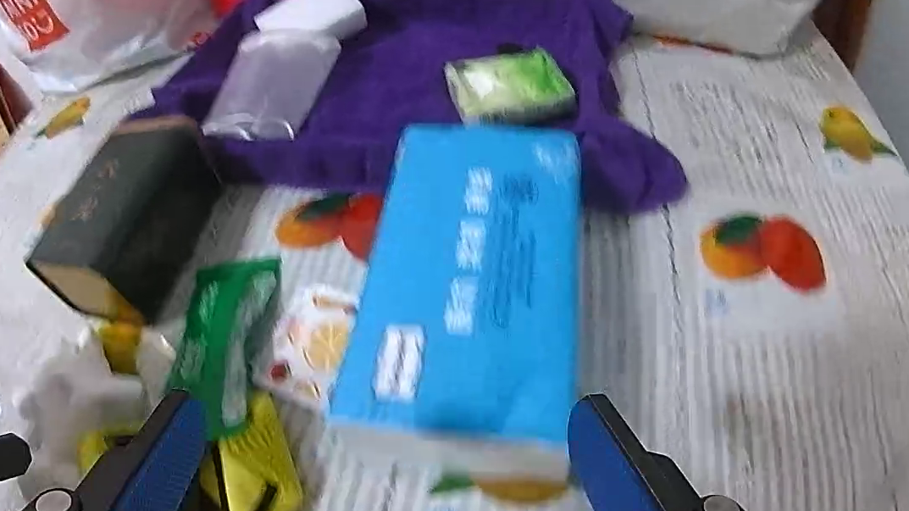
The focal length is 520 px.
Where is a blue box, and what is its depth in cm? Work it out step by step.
Location: (468, 282)
Opposite edges: (360, 291), (578, 304)
Apparent size = √((578 - 360)² + (304 - 291)²) = 218 px
Real size ≈ 8.4 cm
Distance = focal length × real size / apparent size = 520 × 8.4 / 218 = 20.0 cm
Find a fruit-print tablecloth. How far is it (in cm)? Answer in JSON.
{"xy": [798, 358], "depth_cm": 19.5}
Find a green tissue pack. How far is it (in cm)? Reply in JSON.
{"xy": [510, 84], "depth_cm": 31.1}
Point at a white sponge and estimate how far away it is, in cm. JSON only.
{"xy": [312, 8], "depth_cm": 39.0}
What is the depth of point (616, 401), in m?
0.210
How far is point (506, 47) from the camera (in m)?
0.379
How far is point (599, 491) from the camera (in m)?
0.092
